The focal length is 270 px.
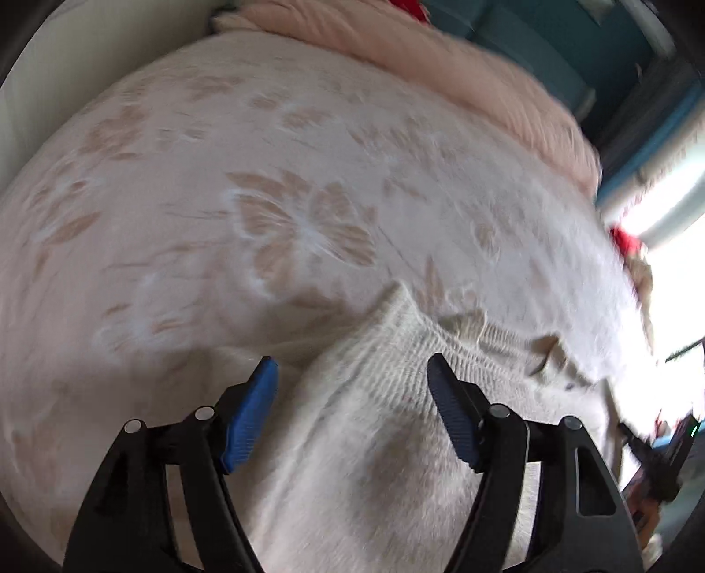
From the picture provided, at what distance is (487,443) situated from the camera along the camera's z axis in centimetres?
6.3

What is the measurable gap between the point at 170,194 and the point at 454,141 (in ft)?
1.613

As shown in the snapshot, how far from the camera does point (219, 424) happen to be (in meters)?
0.067

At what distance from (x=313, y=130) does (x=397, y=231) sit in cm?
17.3

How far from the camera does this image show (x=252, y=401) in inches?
3.24

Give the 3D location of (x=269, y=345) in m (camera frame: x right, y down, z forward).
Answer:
(-0.054, 0.039, 0.170)

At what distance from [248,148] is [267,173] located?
0.155 feet

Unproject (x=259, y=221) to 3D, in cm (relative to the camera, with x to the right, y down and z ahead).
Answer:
(-7.6, -5.4, 21.1)

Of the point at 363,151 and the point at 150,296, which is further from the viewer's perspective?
the point at 363,151

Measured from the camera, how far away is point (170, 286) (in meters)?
0.161

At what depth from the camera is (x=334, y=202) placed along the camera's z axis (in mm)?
251

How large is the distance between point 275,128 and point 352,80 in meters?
0.305

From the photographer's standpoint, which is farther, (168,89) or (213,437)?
(168,89)

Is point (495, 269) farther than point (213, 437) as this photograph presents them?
Yes

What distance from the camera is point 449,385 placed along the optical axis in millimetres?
93

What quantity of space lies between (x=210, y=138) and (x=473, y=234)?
13.07 inches

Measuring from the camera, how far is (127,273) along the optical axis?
15.2cm

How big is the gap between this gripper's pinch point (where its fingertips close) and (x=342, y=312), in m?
0.073

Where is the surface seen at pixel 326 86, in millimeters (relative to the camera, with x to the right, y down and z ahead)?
(-45, -357, 386)

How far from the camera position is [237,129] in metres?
0.256

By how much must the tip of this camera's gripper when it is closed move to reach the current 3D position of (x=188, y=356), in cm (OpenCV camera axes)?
(-10.4, 1.0, 1.6)

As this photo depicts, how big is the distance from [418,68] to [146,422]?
2.966ft

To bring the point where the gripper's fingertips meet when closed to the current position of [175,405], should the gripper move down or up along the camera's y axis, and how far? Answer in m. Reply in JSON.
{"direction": "down", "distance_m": 0.039}

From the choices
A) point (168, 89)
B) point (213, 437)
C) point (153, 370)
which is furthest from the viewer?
point (168, 89)

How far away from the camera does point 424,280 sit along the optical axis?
24.6 centimetres

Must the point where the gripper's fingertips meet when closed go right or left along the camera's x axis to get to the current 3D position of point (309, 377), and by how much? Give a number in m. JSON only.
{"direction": "left", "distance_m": 0.027}

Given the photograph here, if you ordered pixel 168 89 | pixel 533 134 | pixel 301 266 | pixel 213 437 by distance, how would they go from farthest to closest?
pixel 533 134 > pixel 168 89 > pixel 301 266 > pixel 213 437
